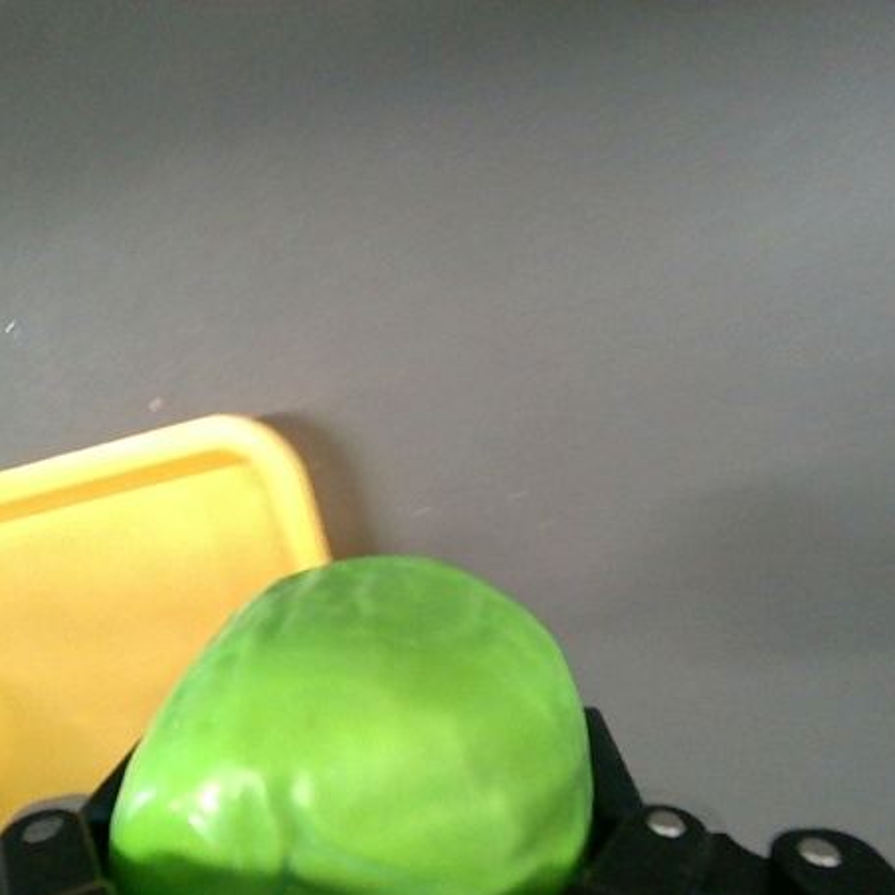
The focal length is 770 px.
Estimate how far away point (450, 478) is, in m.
0.33
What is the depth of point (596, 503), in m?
0.33
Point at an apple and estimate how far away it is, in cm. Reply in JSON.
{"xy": [361, 763], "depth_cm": 10.0}
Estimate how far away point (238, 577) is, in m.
0.36
